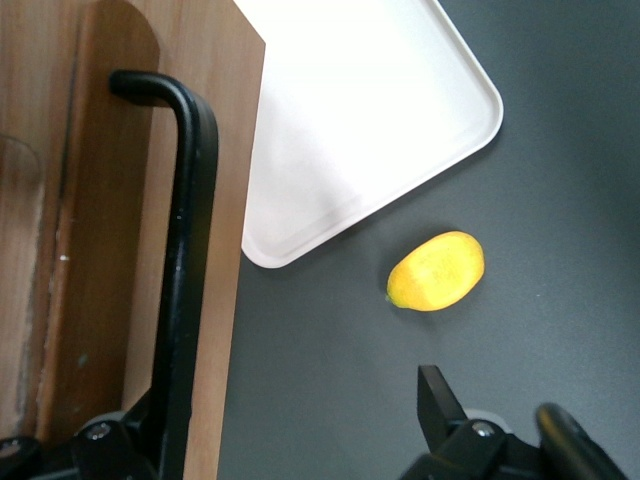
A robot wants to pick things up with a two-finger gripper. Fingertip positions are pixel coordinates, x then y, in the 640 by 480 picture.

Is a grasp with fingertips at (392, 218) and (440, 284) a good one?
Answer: No

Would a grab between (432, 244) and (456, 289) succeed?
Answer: No

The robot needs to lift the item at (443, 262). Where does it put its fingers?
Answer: [[404, 241], [462, 307]]

